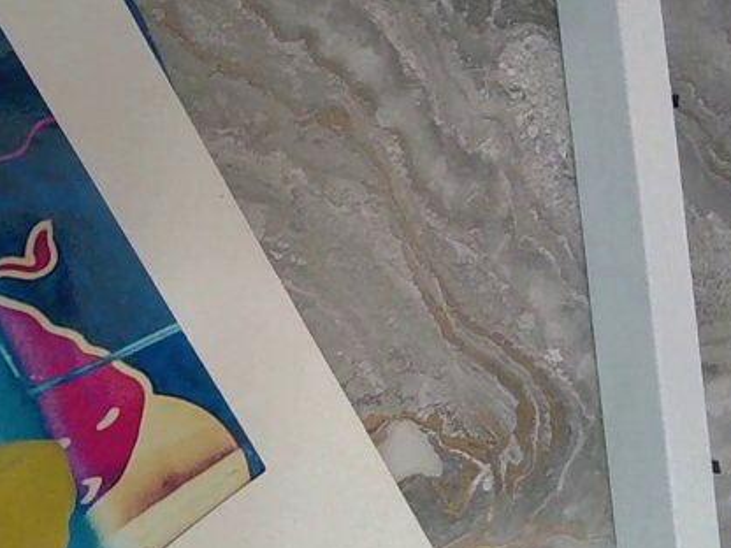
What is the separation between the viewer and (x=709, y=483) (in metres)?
0.21

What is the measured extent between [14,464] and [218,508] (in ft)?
0.27

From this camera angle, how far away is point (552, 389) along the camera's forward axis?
21.0 cm

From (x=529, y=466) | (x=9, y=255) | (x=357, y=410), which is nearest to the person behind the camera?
(x=9, y=255)

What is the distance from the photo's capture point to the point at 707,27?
9.54 inches

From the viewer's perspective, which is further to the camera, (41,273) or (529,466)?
(529,466)

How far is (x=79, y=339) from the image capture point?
15.0cm

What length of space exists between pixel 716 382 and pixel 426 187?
0.14 m

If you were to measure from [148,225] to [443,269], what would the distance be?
8.0 cm

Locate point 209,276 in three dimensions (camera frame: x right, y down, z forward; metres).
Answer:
(-0.036, 0.000, 0.162)

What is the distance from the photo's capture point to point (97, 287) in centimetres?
15.1

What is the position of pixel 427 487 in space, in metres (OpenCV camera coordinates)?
(0.017, 0.058, 0.191)

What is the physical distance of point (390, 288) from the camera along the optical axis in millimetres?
185

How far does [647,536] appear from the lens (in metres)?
0.21

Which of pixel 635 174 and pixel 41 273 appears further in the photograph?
pixel 635 174

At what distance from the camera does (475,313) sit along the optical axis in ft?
0.65

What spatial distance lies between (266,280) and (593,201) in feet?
0.34

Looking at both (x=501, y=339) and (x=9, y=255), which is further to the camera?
(x=501, y=339)

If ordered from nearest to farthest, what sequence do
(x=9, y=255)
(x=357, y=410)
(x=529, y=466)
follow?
(x=9, y=255)
(x=357, y=410)
(x=529, y=466)

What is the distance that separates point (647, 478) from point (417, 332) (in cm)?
8.5

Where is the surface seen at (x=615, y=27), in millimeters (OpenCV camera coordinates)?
(71, -70, 186)

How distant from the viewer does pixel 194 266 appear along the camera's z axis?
16.0cm

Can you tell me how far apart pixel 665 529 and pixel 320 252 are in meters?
0.13
